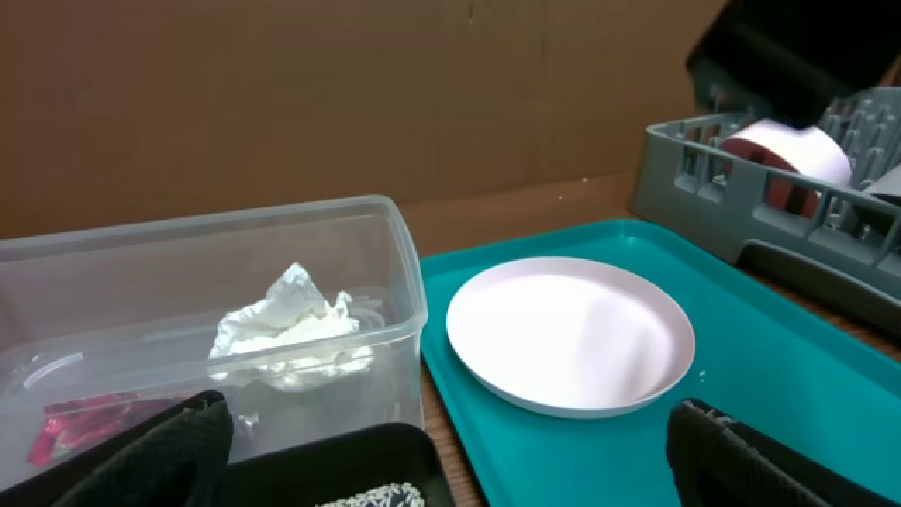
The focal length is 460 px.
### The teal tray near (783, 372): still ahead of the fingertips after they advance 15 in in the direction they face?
no

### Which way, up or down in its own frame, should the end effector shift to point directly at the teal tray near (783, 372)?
down

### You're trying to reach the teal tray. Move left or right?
right

